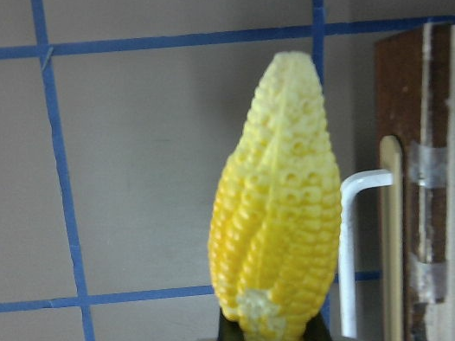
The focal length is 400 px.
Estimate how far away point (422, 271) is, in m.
0.23
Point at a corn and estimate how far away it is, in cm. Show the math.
Location: (277, 210)
Edge pixels: (213, 211), (339, 223)
Span in pixels = √((339 − 213)² + (223 − 211)²) = 127 px
Real span ≈ 4.0 cm
Distance = focal length × real span ÷ span in pixels = 400 × 4.0 ÷ 127 = 12.6 cm
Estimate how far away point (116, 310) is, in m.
0.41
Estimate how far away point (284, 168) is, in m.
0.12
